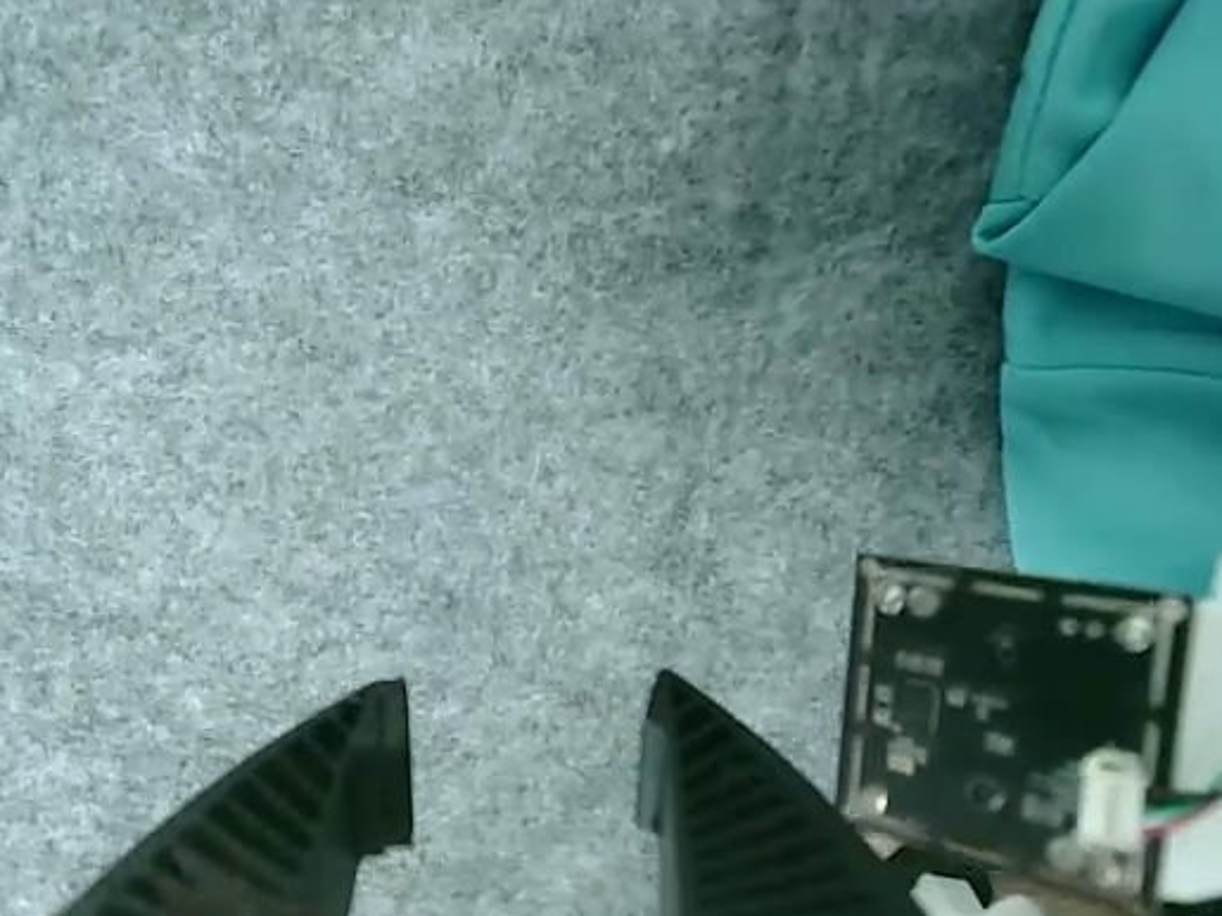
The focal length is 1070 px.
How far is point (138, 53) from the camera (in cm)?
20.1
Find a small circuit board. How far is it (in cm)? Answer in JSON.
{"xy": [1009, 701], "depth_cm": 12.6}
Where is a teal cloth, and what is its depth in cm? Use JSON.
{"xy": [1104, 219], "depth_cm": 16.7}
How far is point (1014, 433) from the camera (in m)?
0.199
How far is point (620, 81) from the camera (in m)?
0.193
